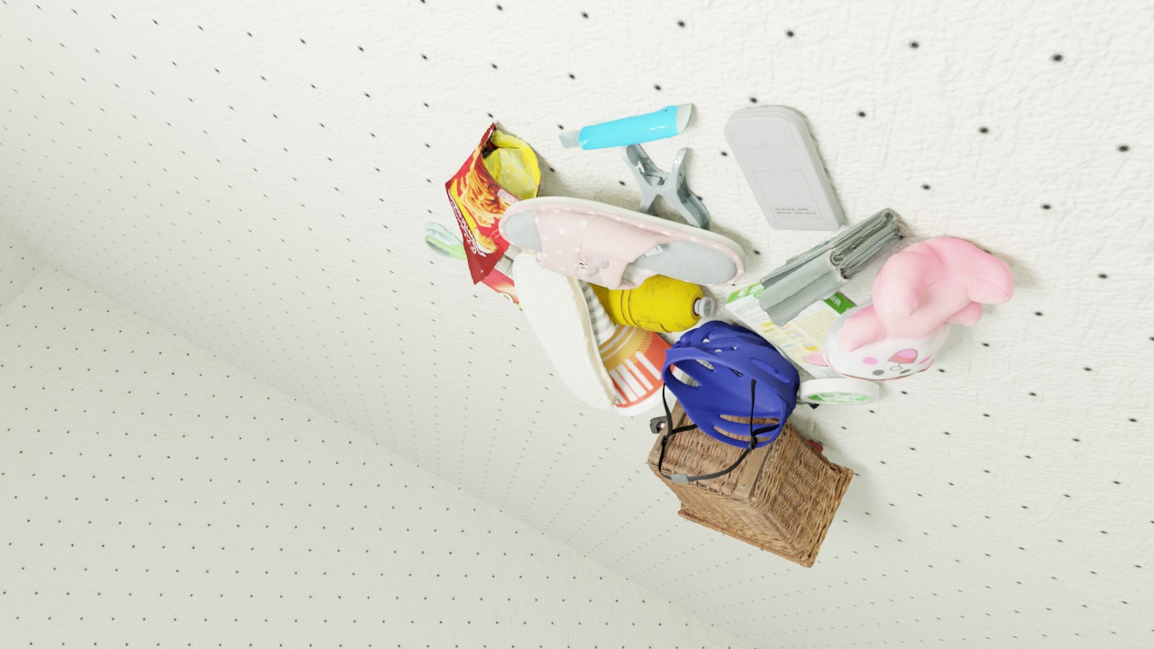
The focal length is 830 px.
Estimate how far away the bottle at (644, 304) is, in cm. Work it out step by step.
Edge pixels: (601, 304), (712, 304)
Physical span parallel to the image plane ≈ 14.0 cm
Span in the image = 712 - 601 = 111 px
Depth = focal length · physical span / span in the image = 830 · 14.0 / 111 = 104.7 cm
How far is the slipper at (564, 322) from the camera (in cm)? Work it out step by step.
Edge pixels: (533, 255), (597, 407)
Physical span parallel to the image plane ≈ 21.3 cm
Span in the image = √((597 - 533)² + (407 - 255)²) = 165 px
Depth = focal length · physical span / span in the image = 830 · 21.3 / 165 = 107.1 cm
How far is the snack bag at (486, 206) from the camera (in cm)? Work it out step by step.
Edge pixels: (535, 153), (468, 268)
Physical span parallel to the image plane ≈ 16.2 cm
Span in the image = √((535 - 468)² + (268 - 153)²) = 133 px
Depth = focal length · physical span / span in the image = 830 · 16.2 / 133 = 101.1 cm
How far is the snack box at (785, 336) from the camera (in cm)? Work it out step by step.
Edge pixels: (724, 305), (855, 305)
Physical span parallel to the image plane ≈ 15.1 cm
Span in the image = 855 - 724 = 131 px
Depth = focal length · physical span / span in the image = 830 · 15.1 / 131 = 95.7 cm
